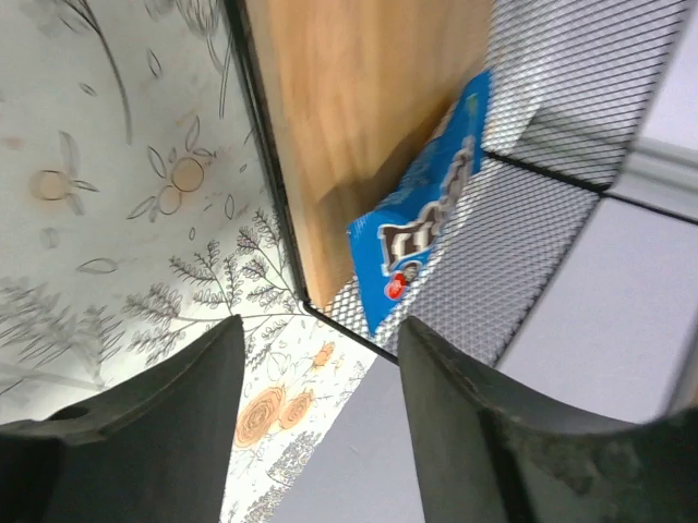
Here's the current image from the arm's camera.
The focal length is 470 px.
Question: How far is the spot at (374, 309) from where the picture was taken?
Answer: 211 millimeters

Question: How far is the spot at (26, 122) from where the picture was taken?
Answer: 104 millimeters

Question: How far is the spot at (383, 279) from where the picture was taken?
Answer: 205 millimeters

Question: How far is the spot at (251, 269) from where the picture was taken?
Answer: 195 millimeters

Question: How far is the spot at (288, 416) from where the picture was taken?
Answer: 287 millimeters

Question: How far is the spot at (56, 161) from where the picture was taken?
Answer: 113 millimeters

